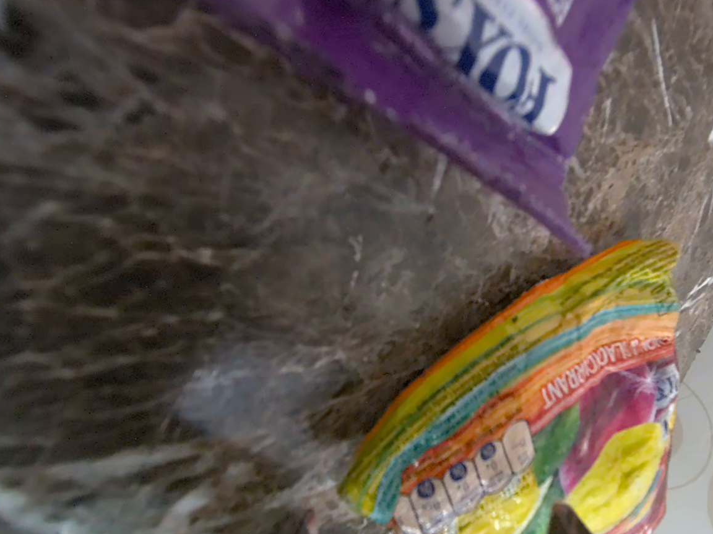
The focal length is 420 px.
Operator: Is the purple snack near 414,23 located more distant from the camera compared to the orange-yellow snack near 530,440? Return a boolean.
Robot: False
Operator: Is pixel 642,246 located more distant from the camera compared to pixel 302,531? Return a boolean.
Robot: True
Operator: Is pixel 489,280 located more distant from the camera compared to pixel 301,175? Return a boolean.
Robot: True
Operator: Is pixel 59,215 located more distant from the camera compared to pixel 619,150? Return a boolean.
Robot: False
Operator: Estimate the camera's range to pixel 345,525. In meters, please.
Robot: 0.113 m
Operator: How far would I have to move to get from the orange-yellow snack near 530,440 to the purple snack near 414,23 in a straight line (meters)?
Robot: 0.088 m
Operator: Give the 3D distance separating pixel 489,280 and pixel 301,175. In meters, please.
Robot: 0.059 m
